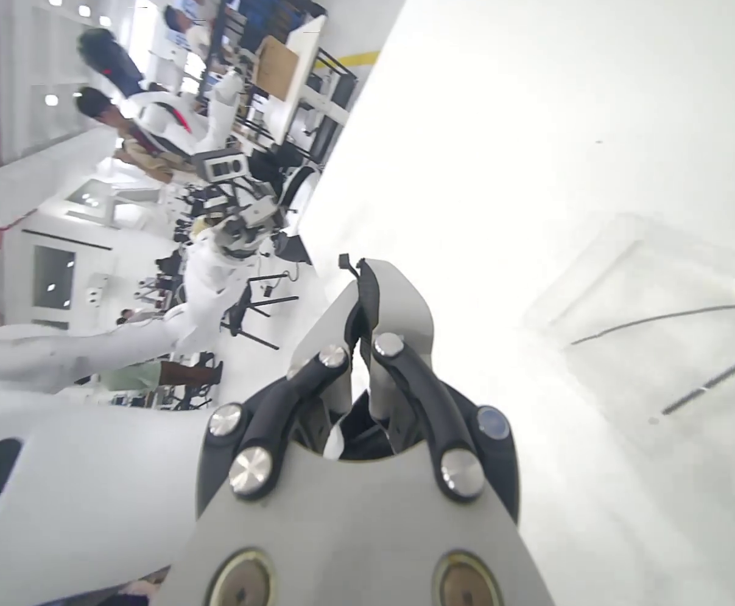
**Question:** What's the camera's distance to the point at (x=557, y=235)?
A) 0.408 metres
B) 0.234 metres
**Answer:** B)

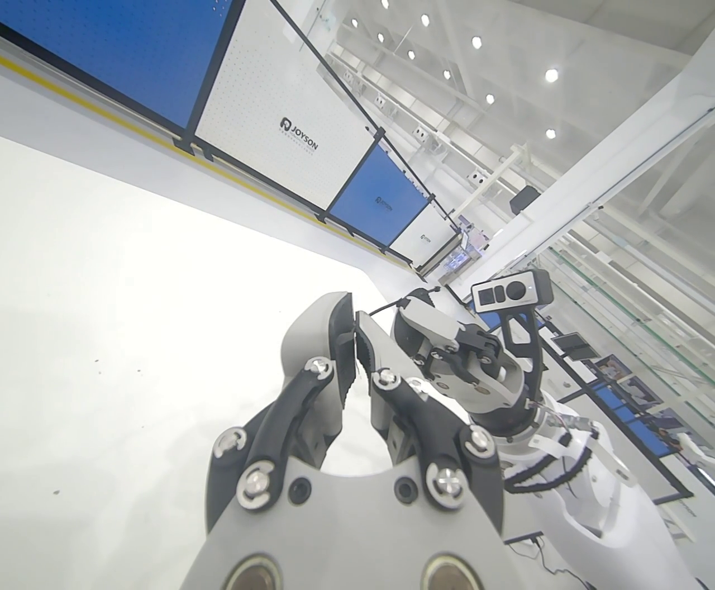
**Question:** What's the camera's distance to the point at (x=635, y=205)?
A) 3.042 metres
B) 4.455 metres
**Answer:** A)

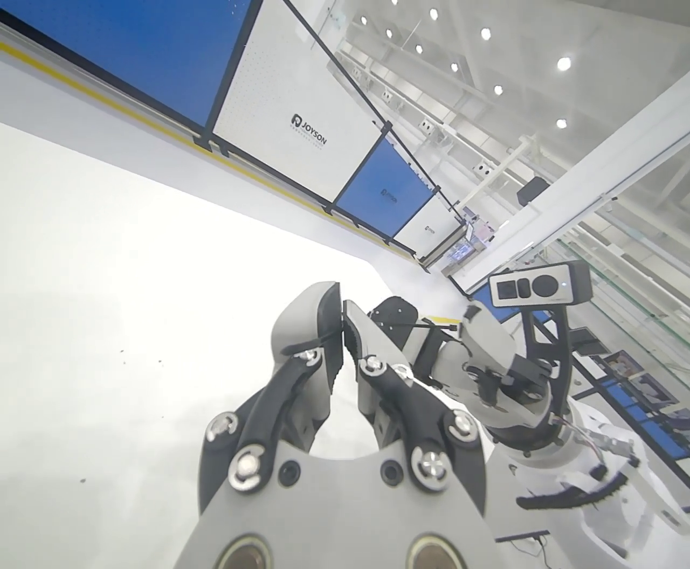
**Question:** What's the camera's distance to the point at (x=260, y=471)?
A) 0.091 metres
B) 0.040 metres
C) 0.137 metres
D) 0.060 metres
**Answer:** D)

